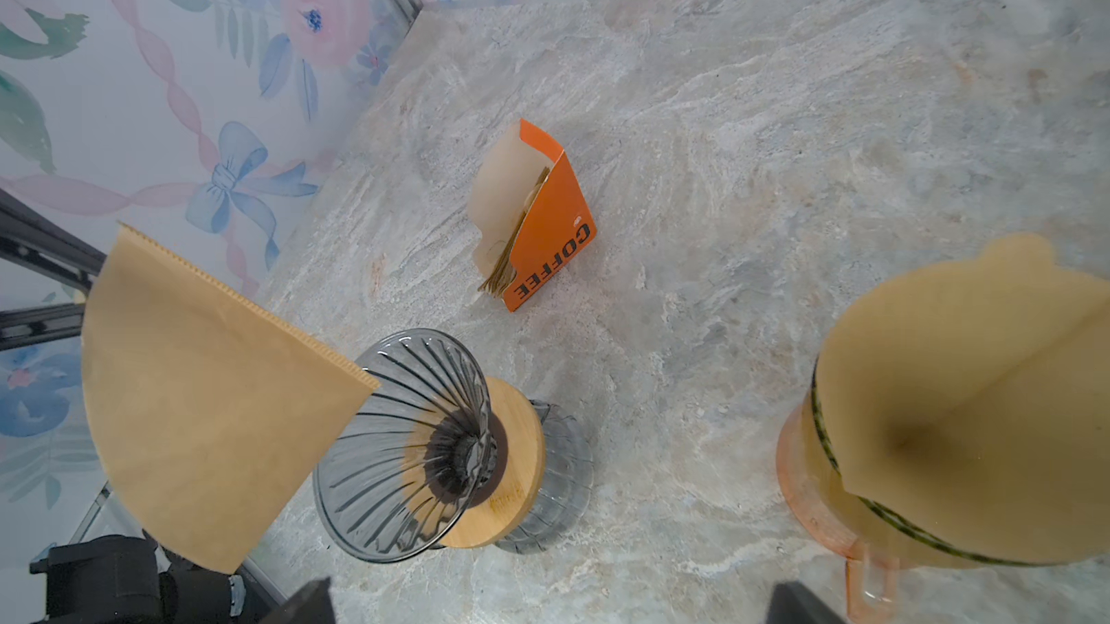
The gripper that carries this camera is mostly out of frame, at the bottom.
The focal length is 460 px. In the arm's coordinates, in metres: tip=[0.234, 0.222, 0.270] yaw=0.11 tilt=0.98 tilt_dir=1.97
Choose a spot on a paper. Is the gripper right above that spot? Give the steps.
Paper: at (218, 399)
Where the gripper would land: (696, 588)
Gap right in the picture ~ -0.137 m
Gap up in the picture ~ 0.062 m
Picture right, in the arm's axes = (cos(yaw), sin(yaw)) = (cos(0.11), sin(0.11)) = (0.994, 0.110)
Picture up, in the arm's axes = (-sin(yaw), cos(yaw)) = (-0.110, 0.994)
Move = gap right * picture right + gap up * picture up = -0.137 * (0.994, 0.110) + 0.062 * (-0.110, 0.994) = (-0.143, 0.047) m
Target = tip + move = (0.234, 0.222) + (-0.143, 0.047) = (0.091, 0.269) m
Distance to move = sqrt((-0.143)**2 + 0.047**2) = 0.151 m
Lined up (within 0.02 m)? 0.151 >= 0.02, so no
